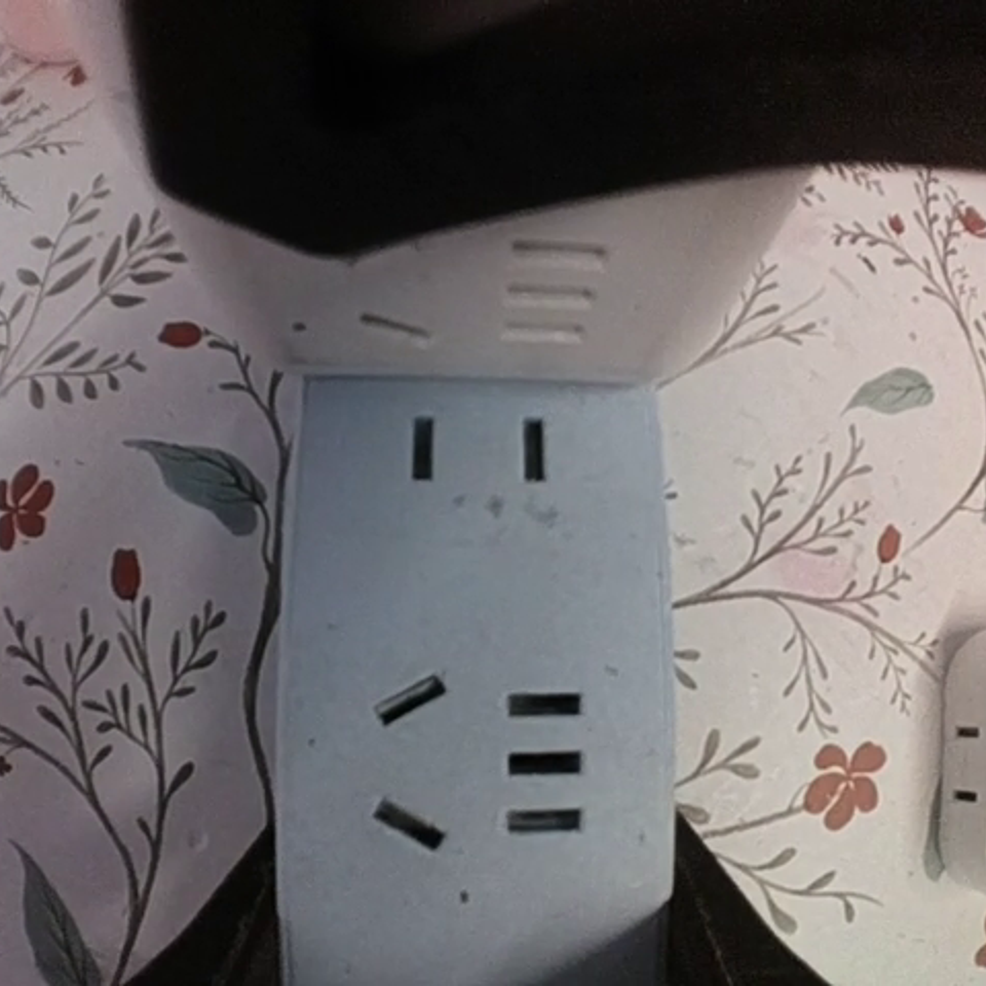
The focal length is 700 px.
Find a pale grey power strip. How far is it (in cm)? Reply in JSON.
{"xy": [475, 771], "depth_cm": 6.9}
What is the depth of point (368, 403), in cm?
8.0
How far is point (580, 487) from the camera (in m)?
0.079
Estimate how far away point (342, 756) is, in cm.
6.9
